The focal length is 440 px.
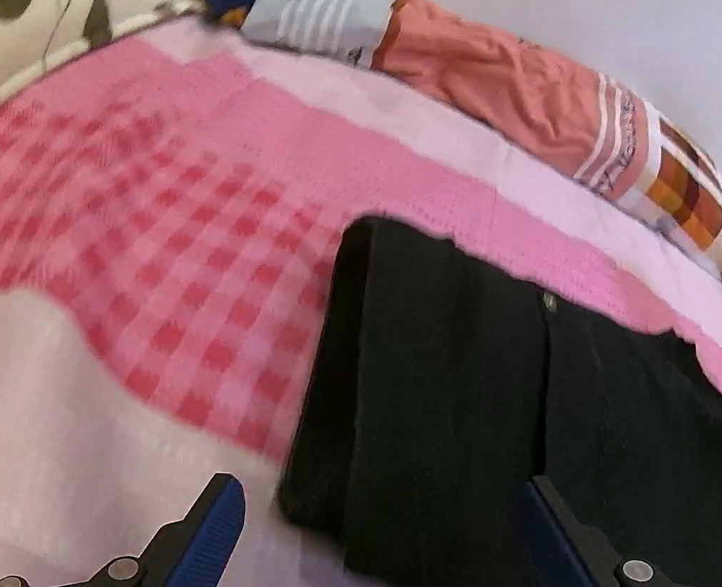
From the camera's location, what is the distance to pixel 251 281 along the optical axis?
0.209 meters

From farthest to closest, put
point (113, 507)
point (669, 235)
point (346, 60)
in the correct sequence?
point (669, 235)
point (346, 60)
point (113, 507)

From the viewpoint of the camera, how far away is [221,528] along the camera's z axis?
0.286 feet

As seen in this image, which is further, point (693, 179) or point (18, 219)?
point (693, 179)

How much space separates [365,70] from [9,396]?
0.458 m

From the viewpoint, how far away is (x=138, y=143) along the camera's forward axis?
0.232 metres

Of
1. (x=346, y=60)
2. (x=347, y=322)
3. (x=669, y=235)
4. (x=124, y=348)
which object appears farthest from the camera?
(x=669, y=235)

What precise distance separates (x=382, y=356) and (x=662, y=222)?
547 mm

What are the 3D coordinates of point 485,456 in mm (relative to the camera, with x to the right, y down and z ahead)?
(47, 61, 151)

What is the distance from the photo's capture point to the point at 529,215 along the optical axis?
1.197ft

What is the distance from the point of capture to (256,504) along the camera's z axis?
143 mm

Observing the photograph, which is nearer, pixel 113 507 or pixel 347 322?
pixel 113 507

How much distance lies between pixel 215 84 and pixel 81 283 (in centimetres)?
23.9

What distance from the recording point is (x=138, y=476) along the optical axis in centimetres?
13.2

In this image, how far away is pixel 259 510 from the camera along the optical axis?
142 millimetres

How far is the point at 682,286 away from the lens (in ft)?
1.453

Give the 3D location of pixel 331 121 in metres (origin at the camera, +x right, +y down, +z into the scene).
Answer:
(-0.025, -0.144, 0.344)

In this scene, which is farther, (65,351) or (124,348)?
(124,348)

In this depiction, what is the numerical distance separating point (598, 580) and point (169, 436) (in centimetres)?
14.8

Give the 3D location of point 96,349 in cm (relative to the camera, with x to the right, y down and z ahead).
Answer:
(-10.3, 1.8, 14.6)

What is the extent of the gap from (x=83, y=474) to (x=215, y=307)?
9.8cm

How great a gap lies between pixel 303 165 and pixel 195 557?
0.258 meters

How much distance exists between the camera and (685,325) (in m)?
0.379
